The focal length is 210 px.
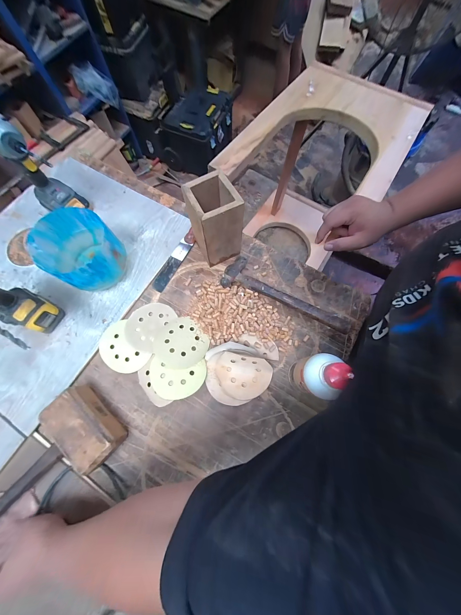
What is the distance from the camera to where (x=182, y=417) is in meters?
0.433

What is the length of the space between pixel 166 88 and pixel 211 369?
6.273 ft

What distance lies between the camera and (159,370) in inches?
17.01

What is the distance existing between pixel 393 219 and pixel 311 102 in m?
0.456

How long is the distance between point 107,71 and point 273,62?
1.218 m

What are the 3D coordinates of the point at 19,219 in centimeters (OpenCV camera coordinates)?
(-56.9, -23.6, 55.5)

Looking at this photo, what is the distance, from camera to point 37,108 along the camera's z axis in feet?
3.435

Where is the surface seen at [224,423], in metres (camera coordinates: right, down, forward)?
(-0.012, 0.242, 0.430)

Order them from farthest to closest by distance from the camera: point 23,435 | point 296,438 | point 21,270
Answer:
point 21,270
point 23,435
point 296,438

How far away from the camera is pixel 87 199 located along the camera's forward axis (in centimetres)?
57.7

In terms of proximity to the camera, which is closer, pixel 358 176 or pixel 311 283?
pixel 311 283

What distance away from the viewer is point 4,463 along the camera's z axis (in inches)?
15.45

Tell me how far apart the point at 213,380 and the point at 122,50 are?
1860mm

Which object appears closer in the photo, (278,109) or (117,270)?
(117,270)

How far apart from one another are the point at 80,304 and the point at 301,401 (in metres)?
0.557

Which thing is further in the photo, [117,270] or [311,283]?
[311,283]

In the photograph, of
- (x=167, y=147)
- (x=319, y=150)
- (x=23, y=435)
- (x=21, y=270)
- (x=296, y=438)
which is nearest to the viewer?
(x=296, y=438)

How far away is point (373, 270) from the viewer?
142.4 cm

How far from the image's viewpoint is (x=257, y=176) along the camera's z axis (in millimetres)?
1070

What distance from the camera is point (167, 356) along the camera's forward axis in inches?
17.07

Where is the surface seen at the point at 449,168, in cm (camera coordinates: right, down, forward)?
(34.2, -21.7, 32.2)

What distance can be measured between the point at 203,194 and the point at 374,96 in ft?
1.884

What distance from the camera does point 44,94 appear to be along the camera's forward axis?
0.987 metres
